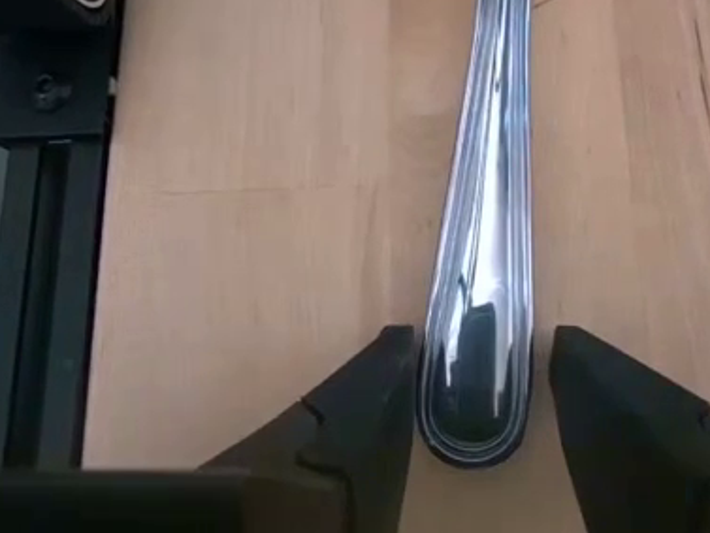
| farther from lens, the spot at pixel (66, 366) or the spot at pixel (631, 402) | The spot at pixel (66, 366) |
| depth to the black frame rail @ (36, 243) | 127 mm |
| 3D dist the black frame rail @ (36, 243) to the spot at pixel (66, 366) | 25 mm |
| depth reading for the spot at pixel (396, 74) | 121 mm |
